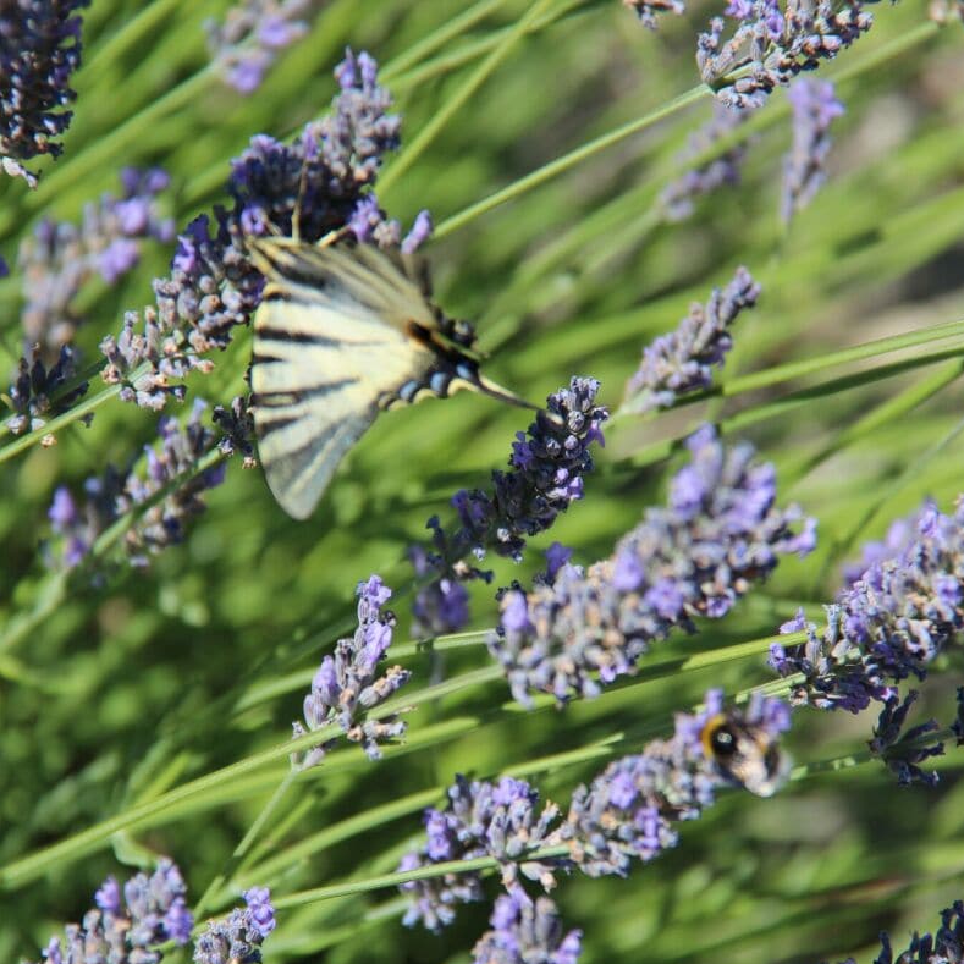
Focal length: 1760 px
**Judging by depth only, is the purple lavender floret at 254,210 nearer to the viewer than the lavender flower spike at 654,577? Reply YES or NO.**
NO

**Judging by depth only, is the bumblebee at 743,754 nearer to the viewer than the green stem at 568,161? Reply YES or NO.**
YES

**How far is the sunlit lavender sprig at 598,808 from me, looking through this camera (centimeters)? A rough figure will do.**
30 cm, roughly.

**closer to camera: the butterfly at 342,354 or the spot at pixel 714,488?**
Looks like the spot at pixel 714,488.

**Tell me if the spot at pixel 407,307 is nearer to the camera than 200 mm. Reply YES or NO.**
NO

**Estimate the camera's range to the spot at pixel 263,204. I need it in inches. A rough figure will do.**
12 in, roughly.

